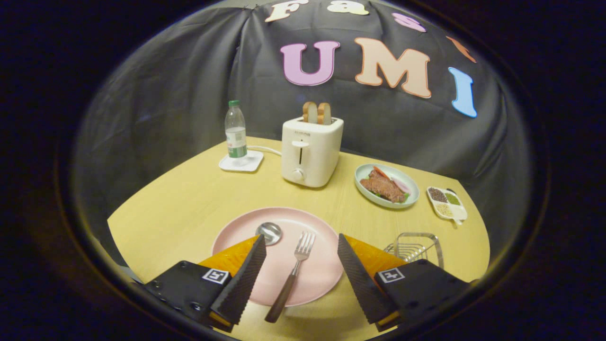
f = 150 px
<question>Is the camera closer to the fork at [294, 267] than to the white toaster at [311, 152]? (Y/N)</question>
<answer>Y</answer>
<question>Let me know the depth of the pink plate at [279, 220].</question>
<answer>The pink plate at [279, 220] sits about 289 mm away.</answer>
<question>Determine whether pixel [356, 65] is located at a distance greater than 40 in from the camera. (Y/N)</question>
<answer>N</answer>
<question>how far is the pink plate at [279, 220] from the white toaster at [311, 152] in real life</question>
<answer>Roughly 181 mm in a straight line.</answer>
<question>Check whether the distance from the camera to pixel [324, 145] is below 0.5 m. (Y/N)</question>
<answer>Y</answer>
